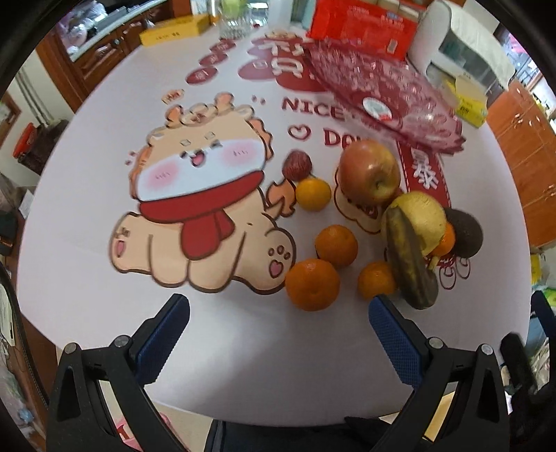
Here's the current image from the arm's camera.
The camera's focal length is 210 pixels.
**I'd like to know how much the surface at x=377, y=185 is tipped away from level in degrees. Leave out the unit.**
57

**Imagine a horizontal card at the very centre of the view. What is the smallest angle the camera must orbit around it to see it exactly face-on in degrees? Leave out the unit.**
19

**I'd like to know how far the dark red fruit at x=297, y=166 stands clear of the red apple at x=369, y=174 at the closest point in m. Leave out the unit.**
0.03

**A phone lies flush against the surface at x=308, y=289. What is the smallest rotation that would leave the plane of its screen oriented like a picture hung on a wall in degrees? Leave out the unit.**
72

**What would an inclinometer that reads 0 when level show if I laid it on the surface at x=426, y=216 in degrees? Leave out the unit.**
20

